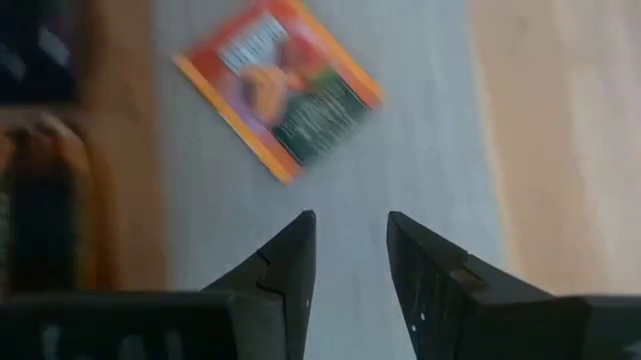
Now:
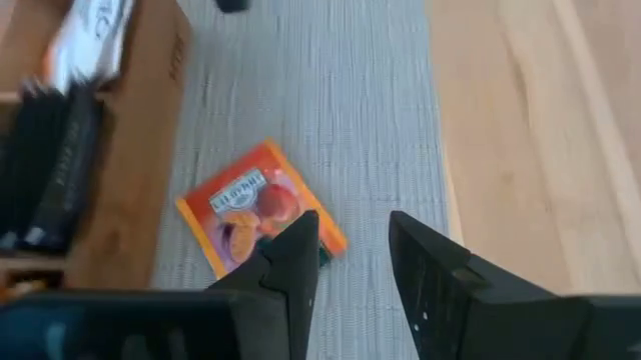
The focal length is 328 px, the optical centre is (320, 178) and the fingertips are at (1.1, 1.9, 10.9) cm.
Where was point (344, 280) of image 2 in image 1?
[379, 136]
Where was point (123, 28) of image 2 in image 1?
out of view
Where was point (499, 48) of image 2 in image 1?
out of view
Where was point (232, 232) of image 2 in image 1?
[253, 90]
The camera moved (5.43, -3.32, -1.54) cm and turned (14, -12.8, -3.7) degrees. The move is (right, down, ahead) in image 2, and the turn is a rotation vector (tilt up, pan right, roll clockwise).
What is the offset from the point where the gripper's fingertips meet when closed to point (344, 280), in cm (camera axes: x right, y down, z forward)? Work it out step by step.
Match in image 1: (379, 136)
Lens distortion: small
Without the rotation = (379, 136) rotated by (-14, 12.8, 3.7) degrees = (460, 223)
Disparity in x = 460 - 344 = 116 px
Pixels from centre = 460 - 320 = 140 px
Depth = (focal length × move right - pixels from centre × move ahead) / disparity = (328 × 5.43 - 140 × (-1.54)) / 116 = (1781.04 - (-215.6)) / 116 = 1996.64 / 116 = 17.2 cm
Right of the camera = (x - centre x) × depth / focal length = (344 - 320) × 17.2 / 328 = 1.3 cm
Down from the camera = (y - centre y) × depth / focal length = (280 - 178) × 17.2 / 328 = 5.3 cm
Offset = (right, down, depth) - fingertips = (1.3, 5.3, 17.2) - (1.1, 1.9, 10.9) = (0.2, 3.4, 6.3) cm
Between the fingers? no
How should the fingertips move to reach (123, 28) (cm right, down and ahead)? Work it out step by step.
Match in image 1: out of view, so can't triangulate
Depth by eye ≈ 15.2 cm
Right of the camera ≈ -9.2 cm
Down from the camera ≈ -7.1 cm
Offset = (right, down, depth) - fingertips = (-9.2, -7.1, 15.2) - (1.1, 1.9, 10.9) = (-10.3, -9.0, 4.3) cm
Between the fingers? no
